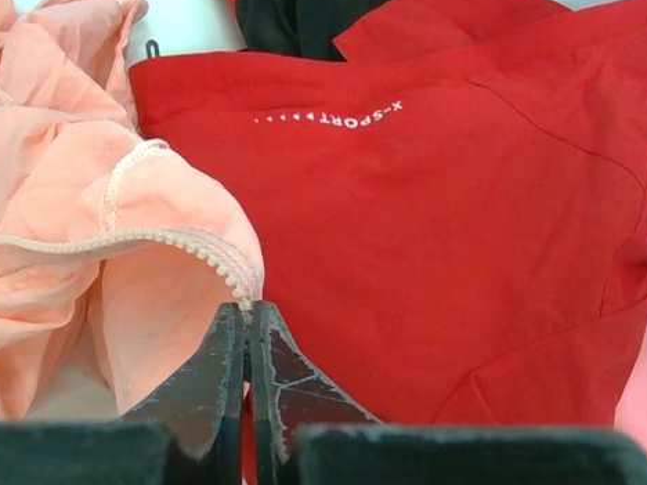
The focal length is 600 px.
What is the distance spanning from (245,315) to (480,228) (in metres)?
0.222

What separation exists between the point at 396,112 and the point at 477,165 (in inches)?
2.47

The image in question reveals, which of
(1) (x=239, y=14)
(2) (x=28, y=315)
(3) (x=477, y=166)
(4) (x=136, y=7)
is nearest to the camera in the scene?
(2) (x=28, y=315)

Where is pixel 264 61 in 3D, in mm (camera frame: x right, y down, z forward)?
(-40, -119, 393)

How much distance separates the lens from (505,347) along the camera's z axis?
0.298 m

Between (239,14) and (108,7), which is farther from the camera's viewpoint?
(239,14)

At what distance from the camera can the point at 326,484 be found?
0.032m

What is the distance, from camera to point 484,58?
1.335 feet

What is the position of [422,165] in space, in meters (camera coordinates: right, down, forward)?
(0.056, -0.045, 0.353)

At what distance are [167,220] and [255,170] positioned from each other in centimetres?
18.1

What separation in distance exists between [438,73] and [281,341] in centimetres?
32.9

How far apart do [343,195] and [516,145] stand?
0.346ft

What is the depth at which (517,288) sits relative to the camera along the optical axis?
1.019 ft

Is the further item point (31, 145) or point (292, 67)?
point (292, 67)

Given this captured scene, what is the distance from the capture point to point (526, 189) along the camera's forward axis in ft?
1.119

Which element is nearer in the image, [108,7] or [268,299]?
[268,299]

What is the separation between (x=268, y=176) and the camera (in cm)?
34.6

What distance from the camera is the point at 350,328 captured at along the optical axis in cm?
29.9

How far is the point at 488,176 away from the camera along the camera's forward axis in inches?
13.71

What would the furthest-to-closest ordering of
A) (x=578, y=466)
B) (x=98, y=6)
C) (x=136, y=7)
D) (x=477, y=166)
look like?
(x=136, y=7) → (x=98, y=6) → (x=477, y=166) → (x=578, y=466)

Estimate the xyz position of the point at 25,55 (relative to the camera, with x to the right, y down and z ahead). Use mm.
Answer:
(-163, -102, 310)

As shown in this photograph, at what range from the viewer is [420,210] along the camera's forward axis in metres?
0.338

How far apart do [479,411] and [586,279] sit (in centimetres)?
8.5
